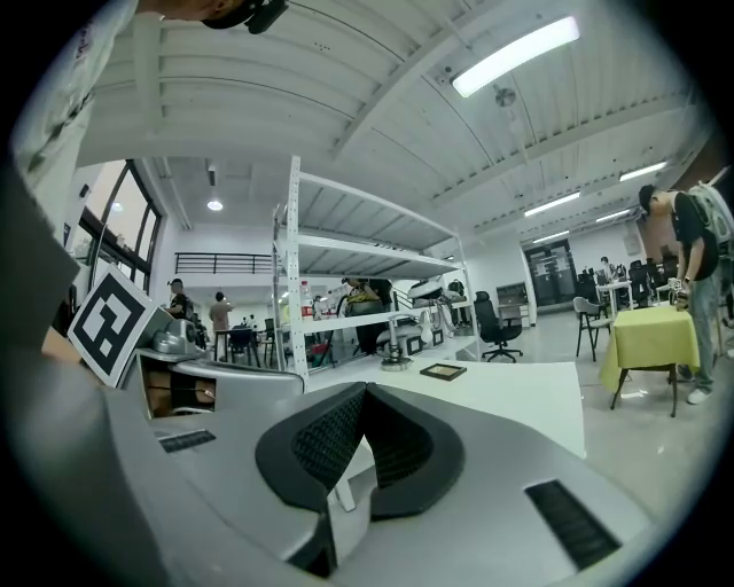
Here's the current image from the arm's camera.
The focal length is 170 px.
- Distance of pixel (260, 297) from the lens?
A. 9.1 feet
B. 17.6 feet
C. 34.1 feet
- B.
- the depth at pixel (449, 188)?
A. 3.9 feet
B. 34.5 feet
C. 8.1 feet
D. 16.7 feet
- C.
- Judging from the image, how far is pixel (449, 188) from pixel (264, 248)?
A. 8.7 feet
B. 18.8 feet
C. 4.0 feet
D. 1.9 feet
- B.
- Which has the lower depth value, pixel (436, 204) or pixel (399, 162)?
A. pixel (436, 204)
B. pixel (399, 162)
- B.
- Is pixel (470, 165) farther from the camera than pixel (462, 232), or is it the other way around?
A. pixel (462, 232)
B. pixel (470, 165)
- A.
